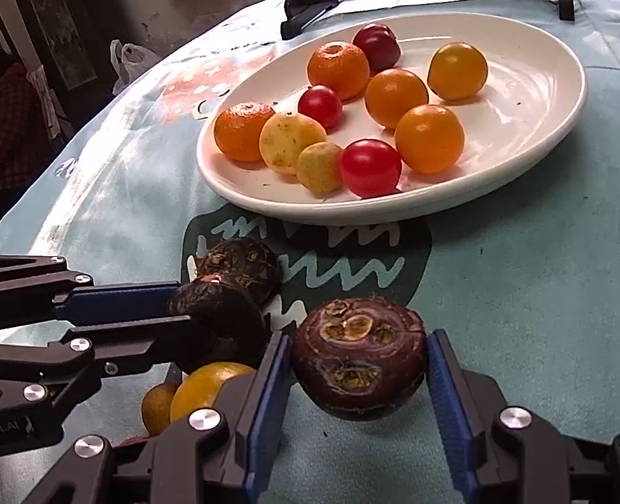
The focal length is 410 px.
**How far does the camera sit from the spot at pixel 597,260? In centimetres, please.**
14.0 cm.

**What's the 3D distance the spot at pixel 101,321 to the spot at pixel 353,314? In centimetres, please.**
11.3 cm.

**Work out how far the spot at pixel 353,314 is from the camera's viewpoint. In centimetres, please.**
12.5 cm.

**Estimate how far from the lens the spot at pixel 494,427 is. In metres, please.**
0.073 m.

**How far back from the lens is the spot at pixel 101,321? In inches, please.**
6.4 in.

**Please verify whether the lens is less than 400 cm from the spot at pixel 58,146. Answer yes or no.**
Yes.

